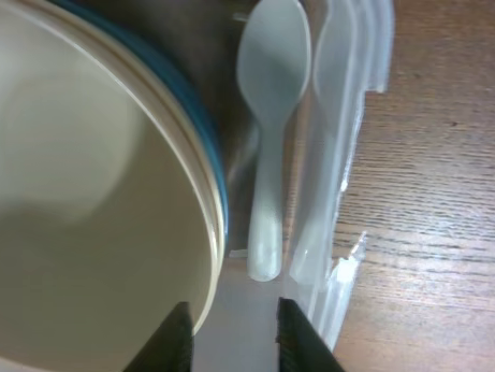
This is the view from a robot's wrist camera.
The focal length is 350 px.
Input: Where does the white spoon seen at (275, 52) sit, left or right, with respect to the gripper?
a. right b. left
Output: a
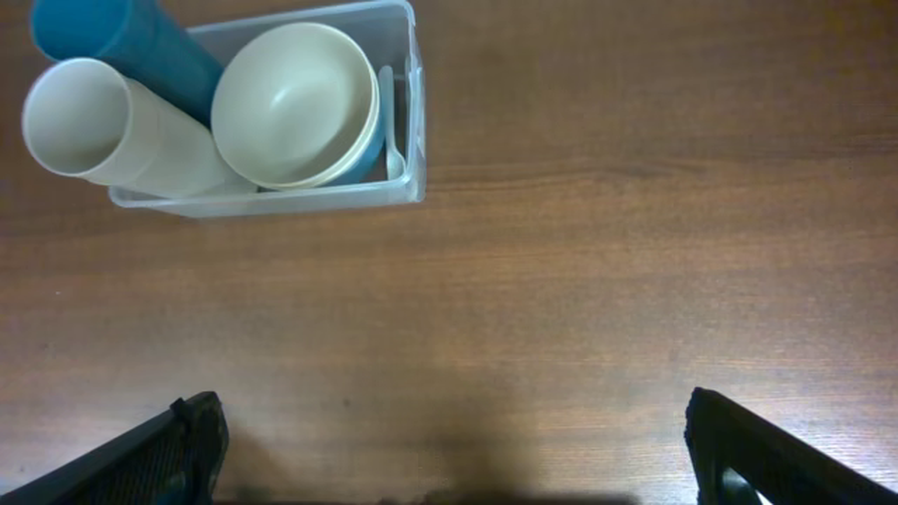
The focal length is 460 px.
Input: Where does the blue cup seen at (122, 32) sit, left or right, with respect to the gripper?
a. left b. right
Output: a
